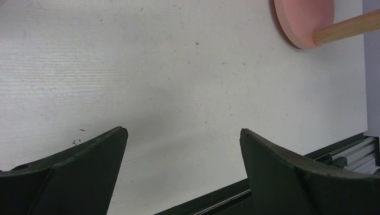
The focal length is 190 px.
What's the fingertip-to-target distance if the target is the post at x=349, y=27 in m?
Around 0.357 m.
